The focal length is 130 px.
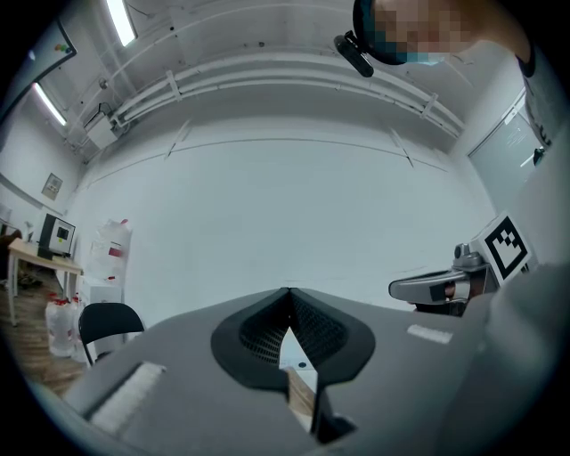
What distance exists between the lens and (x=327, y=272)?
0.672m

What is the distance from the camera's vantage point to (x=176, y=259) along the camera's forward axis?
0.666 metres

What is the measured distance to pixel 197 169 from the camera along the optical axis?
89.8cm

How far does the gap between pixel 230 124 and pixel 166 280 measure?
1.505 metres

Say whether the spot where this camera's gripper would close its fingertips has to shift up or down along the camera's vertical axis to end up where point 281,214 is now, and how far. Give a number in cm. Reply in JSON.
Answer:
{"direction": "up", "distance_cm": 12.5}

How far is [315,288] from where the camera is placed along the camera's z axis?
644mm

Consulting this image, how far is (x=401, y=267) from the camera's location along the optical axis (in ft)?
2.240

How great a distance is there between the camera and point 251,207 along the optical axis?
2.591 feet

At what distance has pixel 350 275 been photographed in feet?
2.193

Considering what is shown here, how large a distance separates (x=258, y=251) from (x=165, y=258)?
2.033ft

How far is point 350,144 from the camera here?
40.24 inches

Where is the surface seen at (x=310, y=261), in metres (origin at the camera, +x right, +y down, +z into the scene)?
(0.123, 0.185, 0.691)

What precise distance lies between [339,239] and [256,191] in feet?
1.921

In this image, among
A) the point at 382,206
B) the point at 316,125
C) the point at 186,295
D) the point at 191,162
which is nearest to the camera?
the point at 186,295

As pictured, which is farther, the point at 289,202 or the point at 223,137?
the point at 223,137

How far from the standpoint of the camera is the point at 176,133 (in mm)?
1103

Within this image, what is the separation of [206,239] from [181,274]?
262mm

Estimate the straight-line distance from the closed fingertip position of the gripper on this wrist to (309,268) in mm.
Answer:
603

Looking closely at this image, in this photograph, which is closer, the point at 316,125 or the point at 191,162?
the point at 191,162

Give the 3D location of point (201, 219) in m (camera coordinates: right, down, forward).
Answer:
(-0.533, -0.043, 0.757)

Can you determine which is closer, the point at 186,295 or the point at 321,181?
the point at 186,295

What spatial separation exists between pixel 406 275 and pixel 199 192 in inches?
58.41

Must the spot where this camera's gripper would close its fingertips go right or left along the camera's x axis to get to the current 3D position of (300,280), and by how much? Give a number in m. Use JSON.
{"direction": "right", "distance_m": 0.061}

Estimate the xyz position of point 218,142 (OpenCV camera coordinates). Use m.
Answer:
(-0.606, -0.749, 1.002)

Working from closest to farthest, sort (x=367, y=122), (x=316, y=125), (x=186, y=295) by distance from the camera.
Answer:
(x=186, y=295)
(x=316, y=125)
(x=367, y=122)

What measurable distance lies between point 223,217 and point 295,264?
19.57 inches

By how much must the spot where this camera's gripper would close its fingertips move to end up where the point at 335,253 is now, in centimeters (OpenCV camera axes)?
(25.8, 9.6, 60.0)
